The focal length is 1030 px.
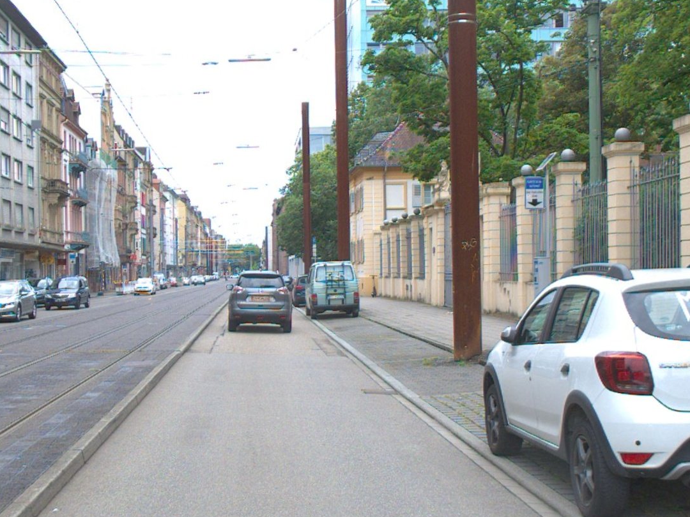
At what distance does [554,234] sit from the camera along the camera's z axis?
27413 millimetres

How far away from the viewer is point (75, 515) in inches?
258

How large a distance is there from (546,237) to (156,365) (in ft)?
42.2

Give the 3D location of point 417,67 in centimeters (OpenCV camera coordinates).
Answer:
(323, -819, 4696)

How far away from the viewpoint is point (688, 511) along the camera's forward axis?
271 inches

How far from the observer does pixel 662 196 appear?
20723 millimetres

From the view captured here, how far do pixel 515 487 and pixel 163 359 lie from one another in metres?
10.7

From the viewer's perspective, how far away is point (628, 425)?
6394 mm

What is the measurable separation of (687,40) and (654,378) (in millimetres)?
28078

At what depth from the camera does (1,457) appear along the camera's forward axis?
805 centimetres

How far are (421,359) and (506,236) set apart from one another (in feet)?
47.2

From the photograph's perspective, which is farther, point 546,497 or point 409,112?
point 409,112

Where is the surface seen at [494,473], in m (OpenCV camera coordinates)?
(1.23, 1.69, 8.56)

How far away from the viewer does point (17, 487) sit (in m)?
6.75

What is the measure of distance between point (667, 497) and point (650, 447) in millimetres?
1255

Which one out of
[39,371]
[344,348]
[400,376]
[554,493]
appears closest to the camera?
[554,493]

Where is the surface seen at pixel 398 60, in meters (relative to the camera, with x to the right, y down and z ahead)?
(2.24, -8.05, 44.38)

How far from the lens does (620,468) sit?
21.1 feet

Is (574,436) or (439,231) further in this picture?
(439,231)

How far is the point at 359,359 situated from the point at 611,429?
1403 cm

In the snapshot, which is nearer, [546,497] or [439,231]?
[546,497]

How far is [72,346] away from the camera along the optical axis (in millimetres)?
21278

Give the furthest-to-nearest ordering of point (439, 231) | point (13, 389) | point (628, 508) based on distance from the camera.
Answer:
point (439, 231)
point (13, 389)
point (628, 508)
